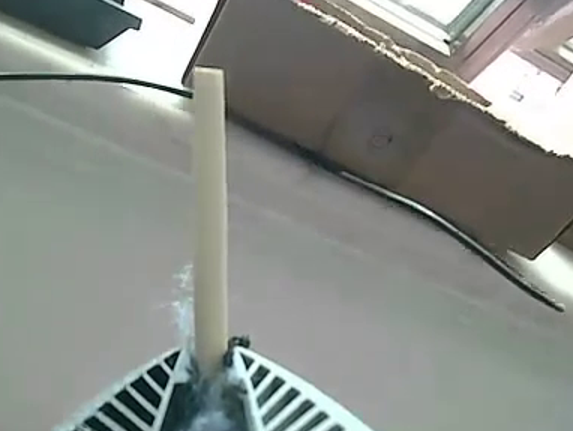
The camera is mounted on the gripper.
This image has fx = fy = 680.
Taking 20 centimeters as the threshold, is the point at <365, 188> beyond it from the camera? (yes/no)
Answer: yes
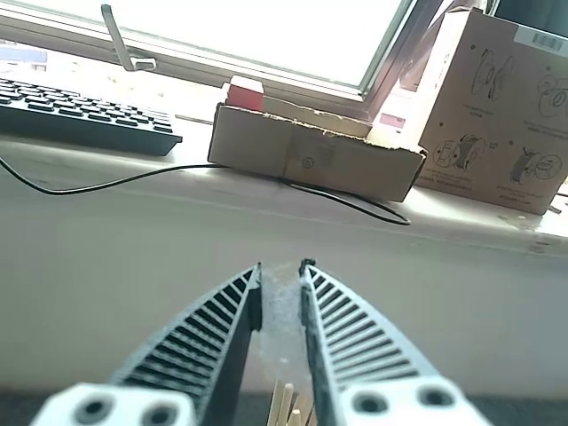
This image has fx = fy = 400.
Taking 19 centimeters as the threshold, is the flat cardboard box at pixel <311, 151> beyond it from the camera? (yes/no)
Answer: yes
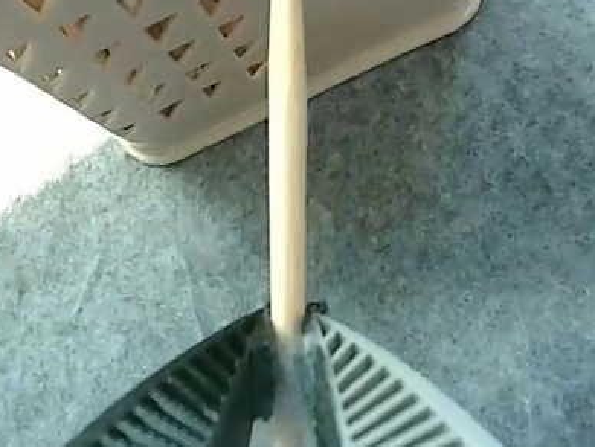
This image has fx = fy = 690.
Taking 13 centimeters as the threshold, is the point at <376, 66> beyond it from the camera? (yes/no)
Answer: yes
